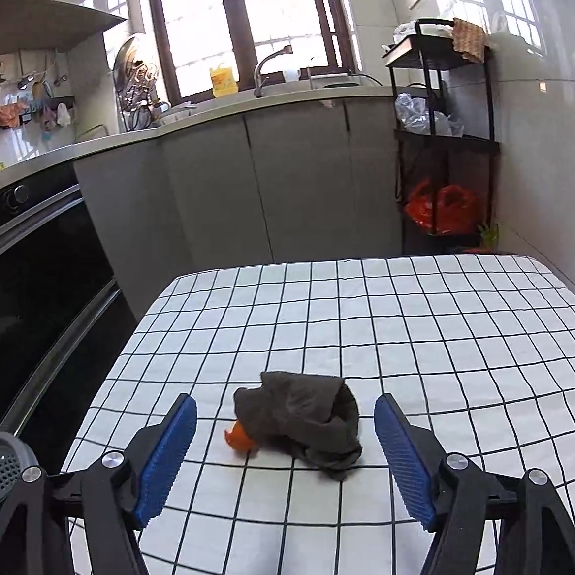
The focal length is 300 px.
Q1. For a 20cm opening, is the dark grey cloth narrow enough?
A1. yes

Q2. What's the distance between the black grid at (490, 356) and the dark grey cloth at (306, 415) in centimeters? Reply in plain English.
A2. The straight-line distance between the black grid at (490, 356) and the dark grey cloth at (306, 415) is 21.8cm.

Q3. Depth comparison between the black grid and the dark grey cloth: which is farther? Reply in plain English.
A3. Of the black grid and the dark grey cloth, the one farther from the camera is the black grid.

